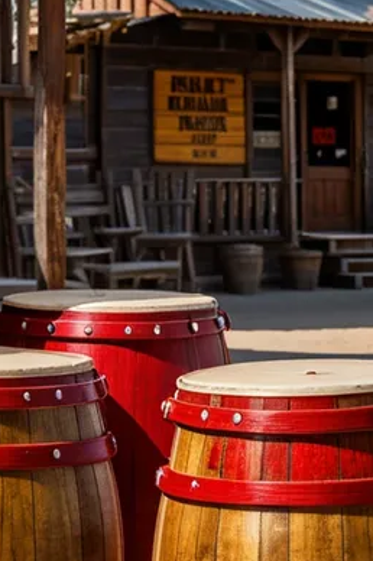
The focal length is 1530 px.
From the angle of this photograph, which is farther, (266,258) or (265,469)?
(266,258)

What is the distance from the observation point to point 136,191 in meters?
17.7

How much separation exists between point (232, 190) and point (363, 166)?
3.15 metres

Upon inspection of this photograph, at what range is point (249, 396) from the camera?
113 inches

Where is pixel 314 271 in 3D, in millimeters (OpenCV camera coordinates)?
(1589, -117, 19029)

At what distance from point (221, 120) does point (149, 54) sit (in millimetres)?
1363

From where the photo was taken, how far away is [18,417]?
2.98m

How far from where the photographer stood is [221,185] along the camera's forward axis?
18.9 m

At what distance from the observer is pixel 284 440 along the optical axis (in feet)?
9.28

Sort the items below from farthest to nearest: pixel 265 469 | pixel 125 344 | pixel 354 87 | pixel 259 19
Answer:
pixel 354 87 > pixel 259 19 > pixel 125 344 > pixel 265 469

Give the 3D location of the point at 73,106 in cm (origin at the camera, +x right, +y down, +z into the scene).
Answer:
(-133, -204, 1782)

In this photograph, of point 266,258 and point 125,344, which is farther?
point 266,258

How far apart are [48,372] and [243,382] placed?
40 cm

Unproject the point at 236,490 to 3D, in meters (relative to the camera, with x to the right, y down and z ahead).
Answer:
(0.09, 0.39, 2.84)

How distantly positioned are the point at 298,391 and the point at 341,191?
18752 mm

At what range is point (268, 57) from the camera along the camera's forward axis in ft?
65.2

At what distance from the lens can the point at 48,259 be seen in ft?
24.5

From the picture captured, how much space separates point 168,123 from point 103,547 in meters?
15.9

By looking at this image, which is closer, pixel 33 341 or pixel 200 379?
pixel 200 379

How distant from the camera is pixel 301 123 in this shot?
68.6 ft

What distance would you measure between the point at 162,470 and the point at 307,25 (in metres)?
15.9

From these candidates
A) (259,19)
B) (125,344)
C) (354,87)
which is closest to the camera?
(125,344)

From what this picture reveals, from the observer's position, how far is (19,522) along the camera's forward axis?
294cm
